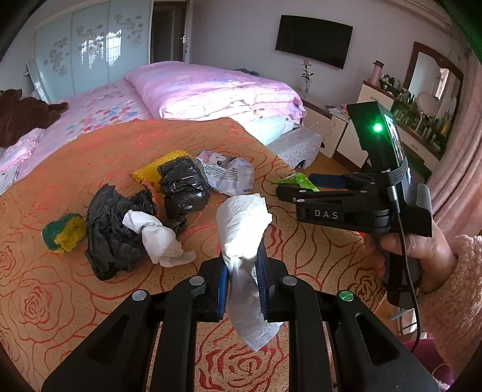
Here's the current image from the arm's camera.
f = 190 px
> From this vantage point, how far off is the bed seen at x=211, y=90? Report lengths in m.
The distance between the camera and the bed seen at x=211, y=90 comes out to 0.640 metres.
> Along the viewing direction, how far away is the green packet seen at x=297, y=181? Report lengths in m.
The distance between the camera and the green packet seen at x=297, y=181 comes out to 0.232 metres.
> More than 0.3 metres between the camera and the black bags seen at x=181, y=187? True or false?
false
